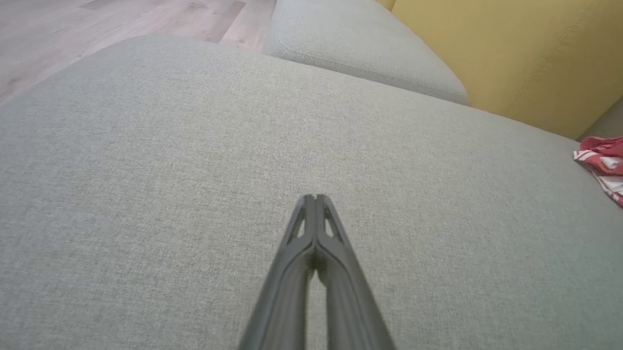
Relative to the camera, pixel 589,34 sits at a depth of 0.534 m.
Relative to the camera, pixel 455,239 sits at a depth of 0.235 m.
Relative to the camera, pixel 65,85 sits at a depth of 0.276 m.
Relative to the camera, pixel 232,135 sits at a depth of 0.259 m.
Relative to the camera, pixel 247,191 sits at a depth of 0.217 m.
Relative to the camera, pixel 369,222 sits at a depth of 0.225 m.
